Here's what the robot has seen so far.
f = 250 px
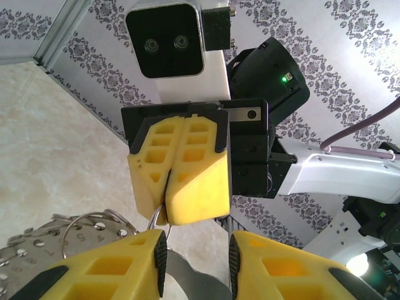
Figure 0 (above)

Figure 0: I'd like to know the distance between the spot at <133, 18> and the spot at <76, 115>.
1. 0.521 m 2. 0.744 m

1. 0.521 m

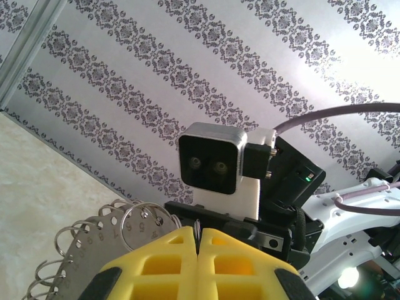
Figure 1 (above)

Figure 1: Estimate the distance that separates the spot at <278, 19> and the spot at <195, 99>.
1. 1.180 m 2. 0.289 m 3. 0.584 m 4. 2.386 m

2. 0.289 m

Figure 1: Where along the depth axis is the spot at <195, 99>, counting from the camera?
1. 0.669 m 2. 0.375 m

1. 0.669 m

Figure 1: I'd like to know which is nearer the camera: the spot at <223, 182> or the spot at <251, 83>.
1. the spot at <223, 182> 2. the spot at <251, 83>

1. the spot at <223, 182>

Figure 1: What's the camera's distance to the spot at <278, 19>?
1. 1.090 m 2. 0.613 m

2. 0.613 m

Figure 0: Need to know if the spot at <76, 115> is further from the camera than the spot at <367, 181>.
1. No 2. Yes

2. Yes

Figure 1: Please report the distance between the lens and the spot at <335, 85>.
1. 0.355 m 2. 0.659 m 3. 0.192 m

2. 0.659 m

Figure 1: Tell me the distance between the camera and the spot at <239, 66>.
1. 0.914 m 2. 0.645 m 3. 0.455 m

2. 0.645 m

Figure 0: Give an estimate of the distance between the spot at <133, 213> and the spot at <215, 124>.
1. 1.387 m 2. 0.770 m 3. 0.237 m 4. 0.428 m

4. 0.428 m

